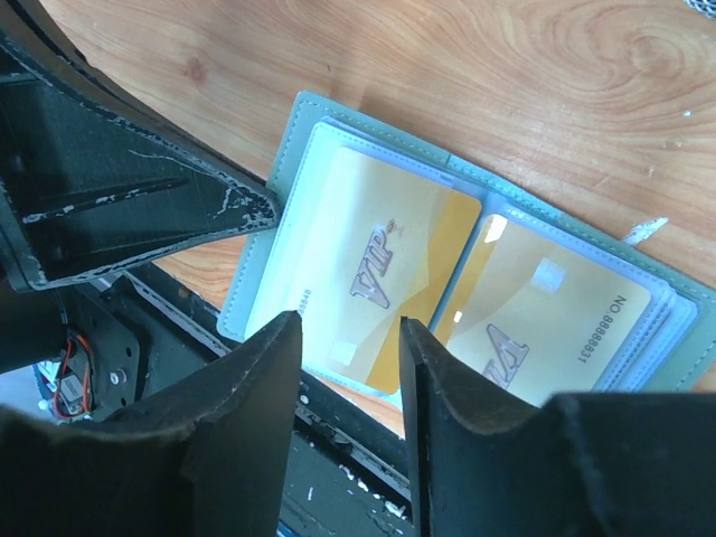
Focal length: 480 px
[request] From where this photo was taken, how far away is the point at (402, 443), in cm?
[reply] Estimated at 22.0cm.
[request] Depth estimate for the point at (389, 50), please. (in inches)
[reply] Maybe 7.1in.
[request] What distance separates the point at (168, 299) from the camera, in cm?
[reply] About 31.1cm from the camera.
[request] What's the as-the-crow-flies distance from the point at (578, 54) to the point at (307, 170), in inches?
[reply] Best guess: 3.7in.
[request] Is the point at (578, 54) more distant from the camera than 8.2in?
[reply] nope
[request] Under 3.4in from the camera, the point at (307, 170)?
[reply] nope
